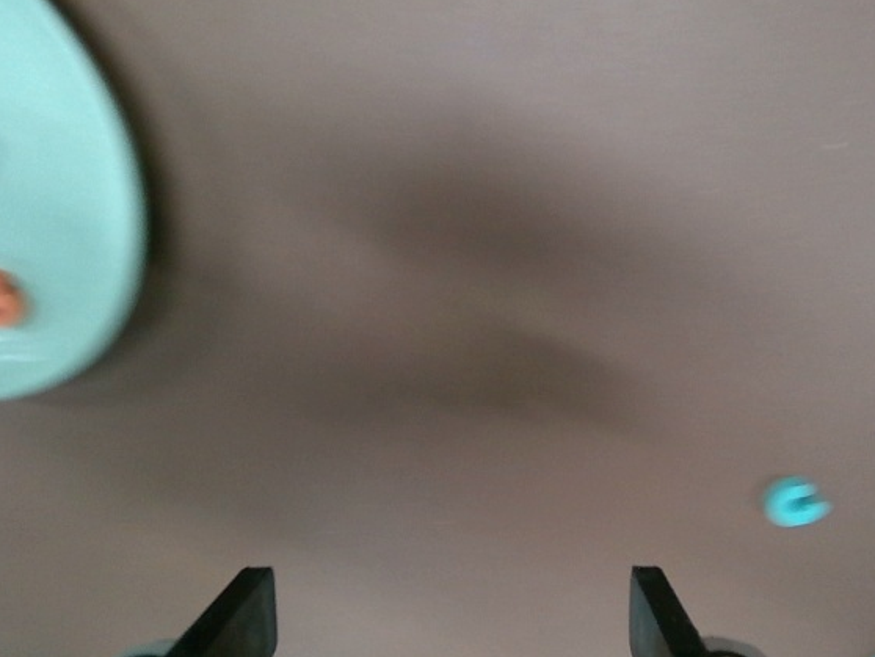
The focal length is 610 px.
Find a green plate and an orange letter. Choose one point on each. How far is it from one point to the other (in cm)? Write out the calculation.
Green plate: pixel (65, 204), depth ≈ 24.4 cm
Orange letter: pixel (0, 301), depth ≈ 25.7 cm
Difference in the image plane ≈ 5.3 cm
Depth difference = 25.7 - 24.4 = 1.3 cm
Total distance = √(difference in the image plane² + depth difference²) = √(5.3² + 1.3²) = 5.5 cm
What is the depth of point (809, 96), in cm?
22.7
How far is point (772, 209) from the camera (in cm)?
24.4
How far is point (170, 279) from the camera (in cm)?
26.5
